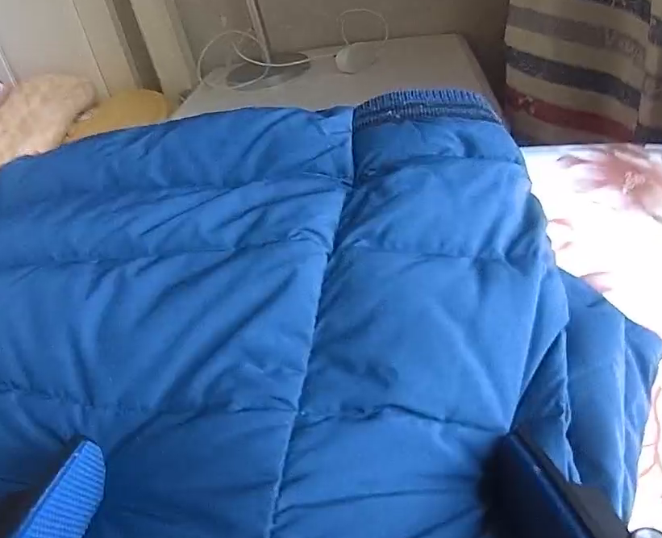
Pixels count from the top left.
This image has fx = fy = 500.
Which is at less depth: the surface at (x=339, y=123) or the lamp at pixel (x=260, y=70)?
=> the surface at (x=339, y=123)
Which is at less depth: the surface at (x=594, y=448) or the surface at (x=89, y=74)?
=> the surface at (x=594, y=448)
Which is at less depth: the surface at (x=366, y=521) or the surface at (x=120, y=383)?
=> the surface at (x=366, y=521)
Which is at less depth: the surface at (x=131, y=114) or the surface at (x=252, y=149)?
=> the surface at (x=252, y=149)
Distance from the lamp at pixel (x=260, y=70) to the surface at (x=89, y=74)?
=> 38.2 cm
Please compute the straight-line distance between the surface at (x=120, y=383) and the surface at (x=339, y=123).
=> 12.4 cm
